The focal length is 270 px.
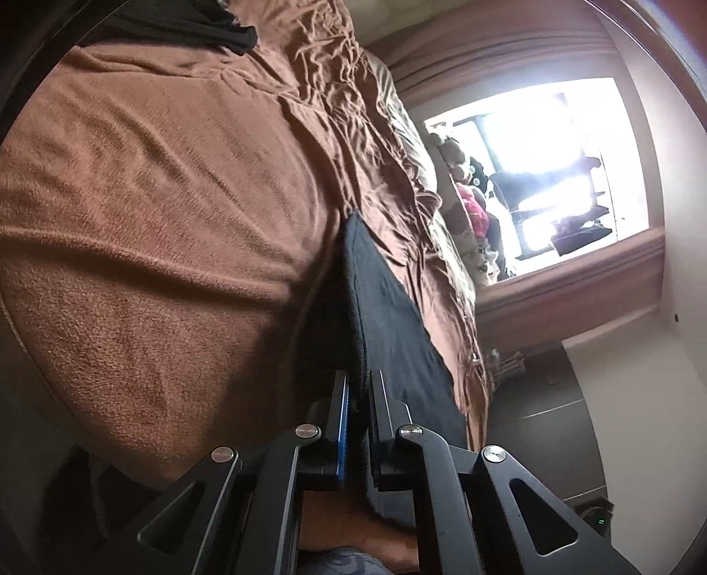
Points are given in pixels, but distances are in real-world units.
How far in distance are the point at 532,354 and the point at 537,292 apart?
63.4cm

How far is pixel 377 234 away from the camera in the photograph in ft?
1.479

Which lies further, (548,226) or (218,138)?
(548,226)

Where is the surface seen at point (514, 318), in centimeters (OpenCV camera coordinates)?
(116.4, 9.5, 175.0)

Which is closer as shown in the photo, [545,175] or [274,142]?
[274,142]

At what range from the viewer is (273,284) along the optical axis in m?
0.194

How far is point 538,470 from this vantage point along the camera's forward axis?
1.199 metres

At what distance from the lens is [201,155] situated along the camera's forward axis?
156 mm

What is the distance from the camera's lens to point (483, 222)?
66.09 inches

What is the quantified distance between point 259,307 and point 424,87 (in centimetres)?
163.7

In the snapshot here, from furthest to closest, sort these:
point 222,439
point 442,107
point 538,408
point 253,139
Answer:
point 538,408 → point 442,107 → point 253,139 → point 222,439

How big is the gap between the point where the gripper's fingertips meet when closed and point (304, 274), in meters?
0.129

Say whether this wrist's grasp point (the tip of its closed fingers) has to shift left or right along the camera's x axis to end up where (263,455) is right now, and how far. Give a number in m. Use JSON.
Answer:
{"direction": "left", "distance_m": 0.027}

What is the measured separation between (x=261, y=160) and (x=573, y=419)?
2141 mm

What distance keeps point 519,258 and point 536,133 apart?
1254 millimetres

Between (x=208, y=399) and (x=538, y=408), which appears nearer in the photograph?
(x=208, y=399)

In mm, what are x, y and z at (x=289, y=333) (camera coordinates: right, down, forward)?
(-49, 20, 195)

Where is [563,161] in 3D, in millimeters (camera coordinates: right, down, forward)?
(1774, -1235, 1564)

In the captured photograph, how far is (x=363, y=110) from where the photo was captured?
67.7cm

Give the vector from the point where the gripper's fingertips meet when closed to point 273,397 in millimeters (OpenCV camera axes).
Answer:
(-52, 23, 30)

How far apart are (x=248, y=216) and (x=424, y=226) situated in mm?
634

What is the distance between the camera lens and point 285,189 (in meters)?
0.246

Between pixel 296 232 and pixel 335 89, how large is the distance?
0.527 m

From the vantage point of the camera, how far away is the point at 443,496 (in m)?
0.050

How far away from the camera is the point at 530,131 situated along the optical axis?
1.606m

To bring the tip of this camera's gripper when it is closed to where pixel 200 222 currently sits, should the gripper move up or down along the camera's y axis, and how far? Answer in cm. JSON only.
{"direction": "up", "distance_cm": 8.7}

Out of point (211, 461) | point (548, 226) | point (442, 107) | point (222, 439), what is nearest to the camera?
point (211, 461)
